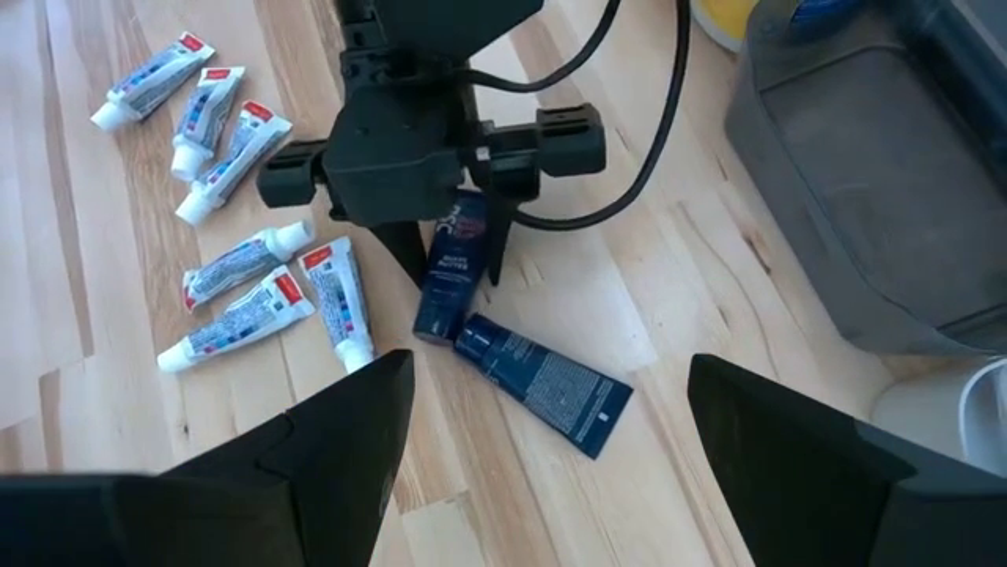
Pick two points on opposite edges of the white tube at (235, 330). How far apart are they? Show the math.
Physical size ≈ 10.0 cm
Edge pixels: (174, 372), (298, 288)
Apparent size = √((298 − 174)² + (372 − 288)²) = 150 px
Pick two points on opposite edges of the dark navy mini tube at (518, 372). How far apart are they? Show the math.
Physical size ≈ 10.3 cm
Edge pixels: (457, 339), (614, 424)
Apparent size = √((614 − 457)² + (424 − 339)²) = 179 px
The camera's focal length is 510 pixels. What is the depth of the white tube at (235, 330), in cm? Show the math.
Distance from the camera = focal length × physical size / apparent size = 510 × 10.0 / 150 = 34.0 cm
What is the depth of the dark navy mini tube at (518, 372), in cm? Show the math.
Distance from the camera = focal length × physical size / apparent size = 510 × 10.3 / 179 = 29.3 cm
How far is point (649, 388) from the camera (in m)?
0.298
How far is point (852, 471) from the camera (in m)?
0.063
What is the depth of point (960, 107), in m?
0.307
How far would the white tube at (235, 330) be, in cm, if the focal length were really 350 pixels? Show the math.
Distance from the camera = focal length × physical size / apparent size = 350 × 10.0 / 150 = 23.3 cm
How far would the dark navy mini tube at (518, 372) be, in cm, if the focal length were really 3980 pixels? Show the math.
Distance from the camera = focal length × physical size / apparent size = 3980 × 10.3 / 179 = 229.0 cm
